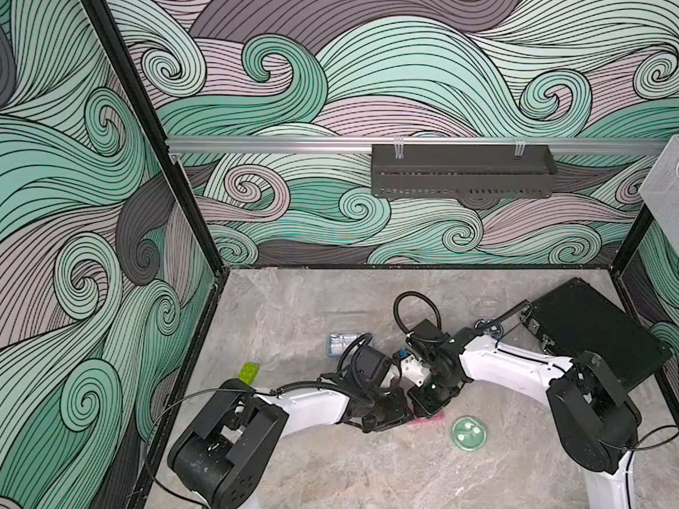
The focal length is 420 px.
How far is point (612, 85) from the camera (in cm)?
88.8
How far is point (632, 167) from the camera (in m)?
1.038
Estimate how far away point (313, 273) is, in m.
1.236
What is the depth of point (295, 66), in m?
0.860
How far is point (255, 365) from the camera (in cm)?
100.5
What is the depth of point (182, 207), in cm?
108.6
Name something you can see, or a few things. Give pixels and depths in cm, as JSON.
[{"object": "green round pillbox", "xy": [469, 434], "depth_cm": 89.9}]
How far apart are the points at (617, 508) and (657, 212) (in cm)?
70.5
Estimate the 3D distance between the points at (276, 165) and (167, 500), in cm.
77.1
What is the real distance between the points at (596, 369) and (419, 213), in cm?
71.6
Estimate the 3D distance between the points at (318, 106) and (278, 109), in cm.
8.7
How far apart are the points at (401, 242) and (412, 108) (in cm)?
38.1
